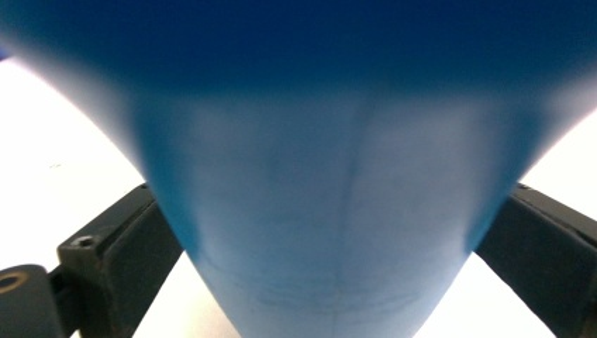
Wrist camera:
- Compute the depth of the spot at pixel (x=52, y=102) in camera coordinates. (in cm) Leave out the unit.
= 25.8
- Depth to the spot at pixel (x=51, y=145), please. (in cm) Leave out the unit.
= 22.5
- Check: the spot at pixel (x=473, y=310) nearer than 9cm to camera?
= No.
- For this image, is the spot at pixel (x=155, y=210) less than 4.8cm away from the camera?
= No.
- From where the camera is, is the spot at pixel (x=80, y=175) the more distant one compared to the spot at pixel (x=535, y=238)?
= Yes.
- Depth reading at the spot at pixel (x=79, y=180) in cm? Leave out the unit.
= 20.3
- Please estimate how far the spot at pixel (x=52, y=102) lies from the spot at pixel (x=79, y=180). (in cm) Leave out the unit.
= 10.6
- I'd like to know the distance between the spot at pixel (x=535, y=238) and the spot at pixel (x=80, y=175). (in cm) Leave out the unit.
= 24.3
